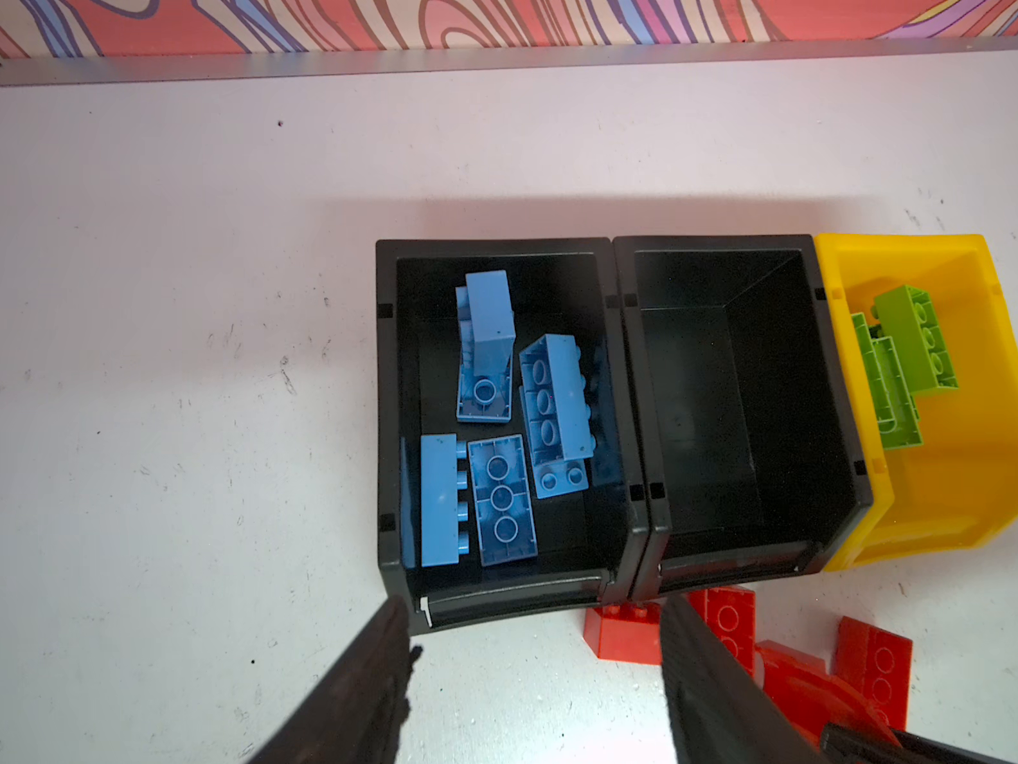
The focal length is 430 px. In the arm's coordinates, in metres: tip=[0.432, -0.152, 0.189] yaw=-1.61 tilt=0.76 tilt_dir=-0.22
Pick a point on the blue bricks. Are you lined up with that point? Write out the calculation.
Blue bricks: pixel (500, 500)
Spot straight below the gripper: (488, 555)
Gap right in the image ≈ 0.007 m
Gap up in the image ≈ 0.028 m
Image right, in the arm's axes = (cos(yaw), sin(yaw)) = (cos(-1.61), sin(-1.61)) = (-0.039, -0.999)
Image up, in the arm's axes = (-sin(yaw), cos(yaw)) = (0.999, -0.039)
Move = gap right · image right + gap up · image up = 0.007 · (-0.039, -0.999) + 0.028 · (0.999, -0.039) = (0.028, -0.008) m
Target = tip + move = (0.432, -0.152) + (0.028, -0.008) = (0.460, -0.160) m
Distance to move = √(0.028² + (-0.008)²) = 0.029 m
Lined up (within 0.02 m)? 0.029 ≥ 0.02, so no
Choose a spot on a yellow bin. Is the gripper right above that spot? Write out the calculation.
Yellow bin: pixel (982, 480)
Spot straight below the gripper: (488, 555)
Gap right in the image ≈ 0.311 m
Gap up in the image ≈ 0.038 m
Image right, in the arm's axes = (cos(yaw), sin(yaw)) = (cos(-1.61), sin(-1.61)) = (-0.039, -0.999)
Image up, in the arm's axes = (-sin(yaw), cos(yaw)) = (0.999, -0.039)
Move = gap right · image right + gap up · image up = 0.311 · (-0.039, -0.999) + 0.038 · (0.999, -0.039) = (0.026, -0.312) m
Target = tip + move = (0.432, -0.152) + (0.026, -0.312) = (0.458, -0.464) m
Distance to move = √(0.026² + (-0.312)²) = 0.313 m
Lined up (within 0.02 m)? 0.313 ≥ 0.02, so no
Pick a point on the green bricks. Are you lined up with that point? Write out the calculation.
Green bricks: pixel (909, 342)
Spot straight below the gripper: (488, 555)
Gap right in the image ≈ 0.260 m
Gap up in the image ≈ 0.117 m
Image right, in the arm's axes = (cos(yaw), sin(yaw)) = (cos(-1.61), sin(-1.61)) = (-0.039, -0.999)
Image up, in the arm's axes = (-sin(yaw), cos(yaw)) = (0.999, -0.039)
Move = gap right · image right + gap up · image up = 0.260 · (-0.039, -0.999) + 0.117 · (0.999, -0.039) = (0.107, -0.264) m
Target = tip + move = (0.432, -0.152) + (0.107, -0.264) = (0.539, -0.416) m
Distance to move = √(0.107² + (-0.264)²) = 0.285 m
Lined up (within 0.02 m)? 0.285 ≥ 0.02, so no
